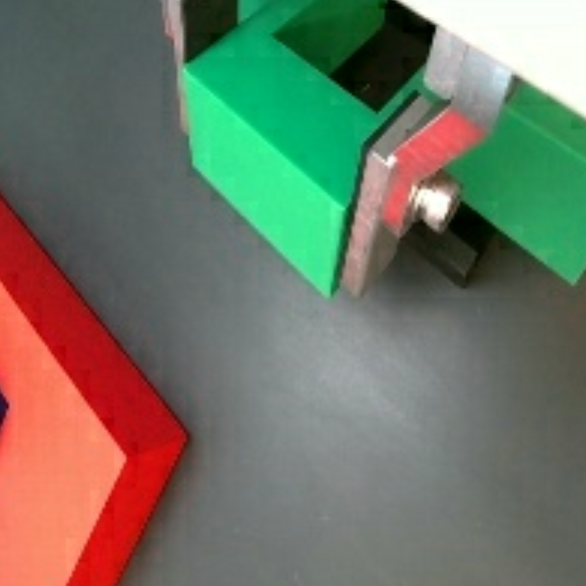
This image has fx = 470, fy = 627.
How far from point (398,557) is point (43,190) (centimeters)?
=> Best guess: 25.3 centimeters.
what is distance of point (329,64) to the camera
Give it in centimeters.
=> The depth is 19.0 centimeters.
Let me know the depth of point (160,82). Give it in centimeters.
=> 25.8 centimeters or so.
